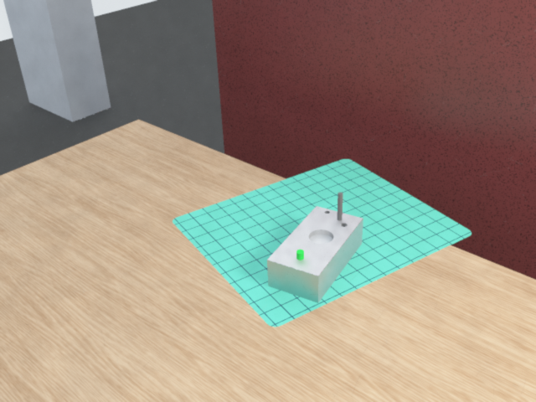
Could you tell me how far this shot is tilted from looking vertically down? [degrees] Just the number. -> 58
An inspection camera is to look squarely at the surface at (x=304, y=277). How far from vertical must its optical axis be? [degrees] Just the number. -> 90
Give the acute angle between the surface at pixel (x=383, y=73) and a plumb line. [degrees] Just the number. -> 0
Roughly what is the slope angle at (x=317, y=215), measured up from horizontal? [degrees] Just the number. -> 0
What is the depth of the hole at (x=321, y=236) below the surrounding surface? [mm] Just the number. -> 9
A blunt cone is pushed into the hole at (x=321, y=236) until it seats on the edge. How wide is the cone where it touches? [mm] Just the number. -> 43
